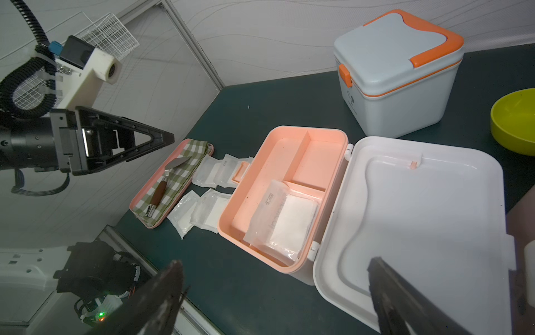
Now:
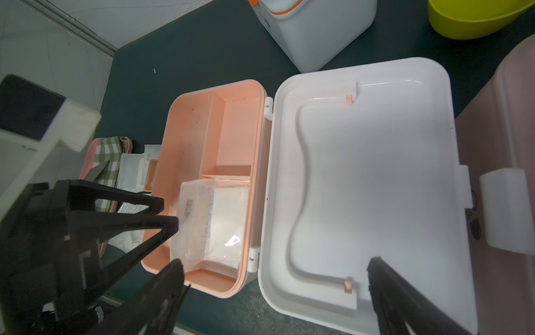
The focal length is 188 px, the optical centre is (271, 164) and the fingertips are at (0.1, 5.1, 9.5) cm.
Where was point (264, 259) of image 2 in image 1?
[320, 256]
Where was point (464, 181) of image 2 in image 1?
[510, 248]
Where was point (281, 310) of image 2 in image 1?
[328, 299]
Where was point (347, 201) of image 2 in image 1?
[399, 238]
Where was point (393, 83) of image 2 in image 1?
[453, 162]
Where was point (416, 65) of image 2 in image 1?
[475, 155]
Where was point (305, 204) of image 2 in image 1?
[362, 229]
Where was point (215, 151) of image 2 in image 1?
[294, 170]
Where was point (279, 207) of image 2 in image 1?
[340, 224]
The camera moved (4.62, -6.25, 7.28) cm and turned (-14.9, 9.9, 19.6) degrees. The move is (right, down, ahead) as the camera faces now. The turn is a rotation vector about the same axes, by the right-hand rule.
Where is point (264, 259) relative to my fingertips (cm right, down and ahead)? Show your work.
Match in image 1: (320, 256)
Lens distortion: small
With the camera's turn undone = (320, 256) rotated by (14.9, -9.9, -19.6) degrees = (302, 186)
Parallax in y = 186 - 259 = -73 px
Pixels from centre = 186 - 164 = 22 px
Depth = (focal length * move down - pixels from centre * move ahead) / parallax = (188 * (-6.25) - 22 * 7.28) / (-73) = (-1175 - 160.16) / (-73) = -1335.16 / (-73) = 18.3 cm
Right of the camera: about -0.8 cm
Down from the camera: about 8.7 cm
From the fingertips = (right, down, depth) - fingertips = (-0.8, 8.7, 18.3) - (0.1, 5.1, 9.5) = (-0.9, 3.6, 8.8) cm
Between the fingers? no
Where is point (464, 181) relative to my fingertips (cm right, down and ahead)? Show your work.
Match in image 1: (510, 248)
Lens distortion: small, but non-square pixels can throw off triangulation
Depth: about 14.0 cm
Right of the camera = (x - centre x) * depth / focal length = (464 - 271) * 14.0 / 188 = 14.4 cm
Down from the camera = (y - centre y) * depth / focal length = (181 - 164) * 14.0 / 188 = 1.3 cm
From the fingertips = (right, down, depth) - fingertips = (14.4, 1.3, 14.0) - (0.1, 5.1, 9.5) = (14.3, -3.8, 4.5) cm
Between the fingers? no
